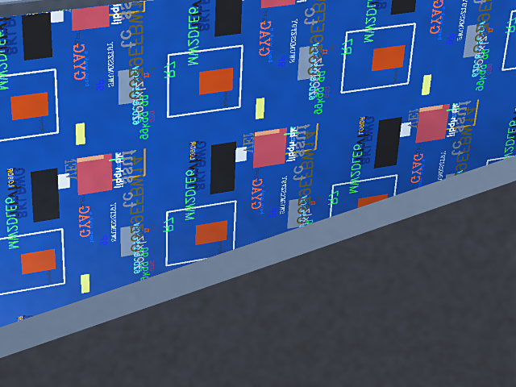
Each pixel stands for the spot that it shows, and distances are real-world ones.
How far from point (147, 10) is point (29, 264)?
19.3 centimetres

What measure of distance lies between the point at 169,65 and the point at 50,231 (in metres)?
0.137

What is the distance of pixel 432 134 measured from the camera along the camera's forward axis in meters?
0.975

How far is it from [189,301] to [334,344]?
0.112m

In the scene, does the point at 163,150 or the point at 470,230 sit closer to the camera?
the point at 470,230

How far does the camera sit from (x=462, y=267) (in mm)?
793

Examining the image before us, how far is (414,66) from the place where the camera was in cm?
93.7

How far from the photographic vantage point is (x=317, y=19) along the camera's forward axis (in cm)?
89.1

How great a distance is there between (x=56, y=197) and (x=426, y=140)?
0.855ft

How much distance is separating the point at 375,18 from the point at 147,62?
0.152 meters

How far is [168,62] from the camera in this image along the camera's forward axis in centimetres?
87.2

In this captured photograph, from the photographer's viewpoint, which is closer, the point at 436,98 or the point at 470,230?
the point at 470,230

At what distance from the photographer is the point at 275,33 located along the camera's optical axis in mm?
886

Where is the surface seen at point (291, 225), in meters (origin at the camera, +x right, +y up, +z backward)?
(0.023, -0.022, -0.979)

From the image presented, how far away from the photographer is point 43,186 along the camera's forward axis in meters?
0.892

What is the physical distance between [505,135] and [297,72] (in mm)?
178

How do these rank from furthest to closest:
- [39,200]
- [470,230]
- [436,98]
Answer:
[436,98]
[39,200]
[470,230]

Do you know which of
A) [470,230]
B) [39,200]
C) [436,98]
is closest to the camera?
[470,230]

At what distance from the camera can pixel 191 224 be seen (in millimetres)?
949

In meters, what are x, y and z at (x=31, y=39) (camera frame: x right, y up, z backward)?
(-0.134, 0.091, -0.832)

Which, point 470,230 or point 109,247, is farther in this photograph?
point 109,247

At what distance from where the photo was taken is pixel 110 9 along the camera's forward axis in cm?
83.8

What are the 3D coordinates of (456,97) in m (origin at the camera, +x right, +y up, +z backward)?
(0.136, 0.065, -0.964)
